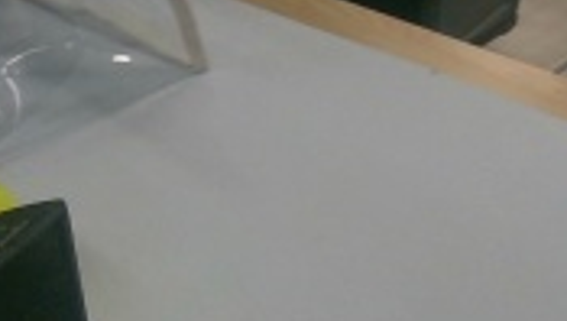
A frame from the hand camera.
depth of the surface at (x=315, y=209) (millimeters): 335
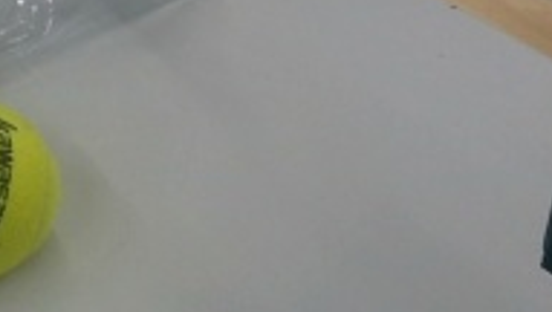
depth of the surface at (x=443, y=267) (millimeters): 266
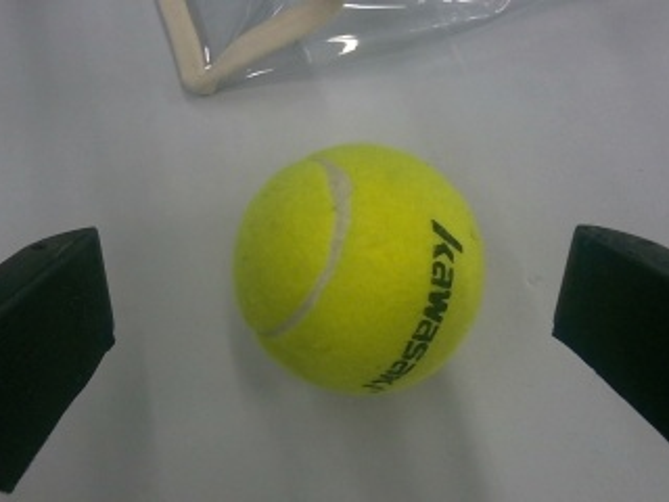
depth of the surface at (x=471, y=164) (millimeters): 172
